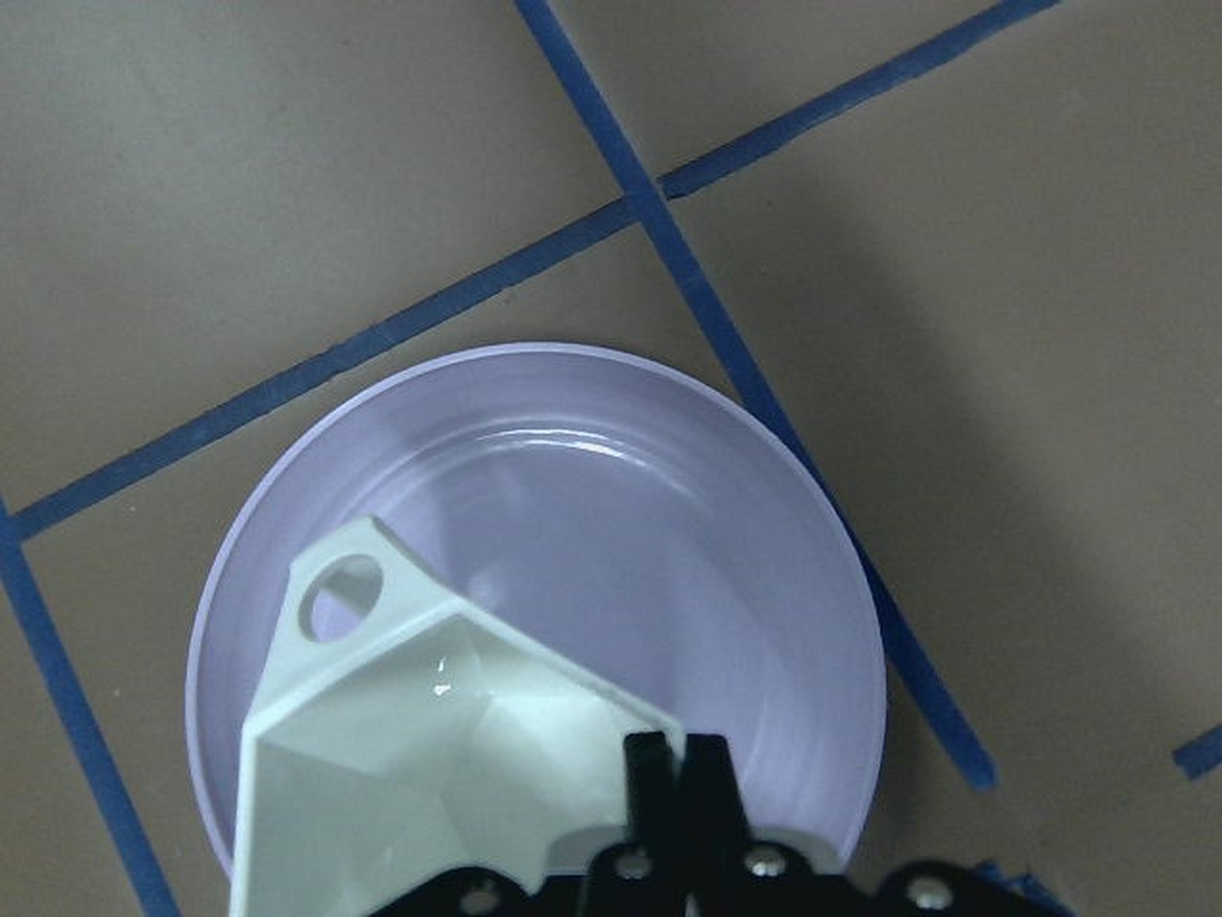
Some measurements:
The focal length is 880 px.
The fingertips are 11.4 centimeters off the table.
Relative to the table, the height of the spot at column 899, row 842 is 0.0 centimeters.
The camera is 28.1 centimeters above the table.
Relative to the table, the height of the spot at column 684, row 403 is 1.7 centimeters.
